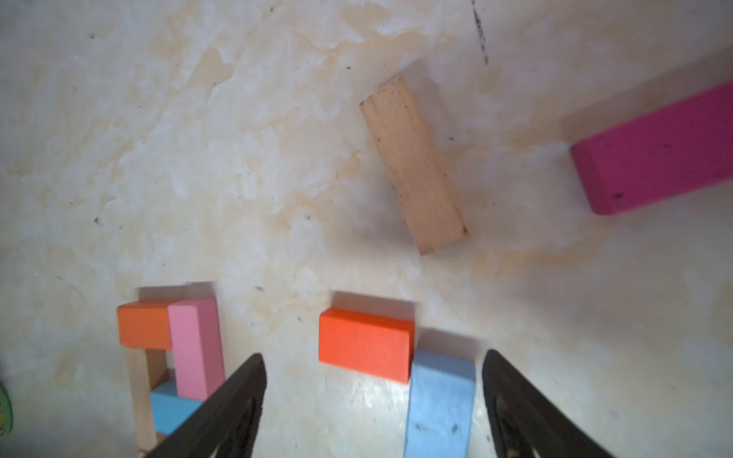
What's the distance to the spot at pixel (404, 85) from the camera position?
1) 16.5 centimeters
2) 8.2 centimeters
3) 23.4 centimeters
4) 11.7 centimeters

4) 11.7 centimeters

In terms of distance from the camera, does the spot at pixel (406, 74) exceed the spot at pixel (261, 118)?
1) Yes
2) No

2) No

At what distance from the camera does the spot at pixel (615, 83) appear?
1) 10.2 centimeters
2) 6.4 centimeters

1) 10.2 centimeters

Which sits further from the lens, the spot at pixel (664, 325) or the spot at pixel (203, 37)?
1) the spot at pixel (203, 37)
2) the spot at pixel (664, 325)

1) the spot at pixel (203, 37)

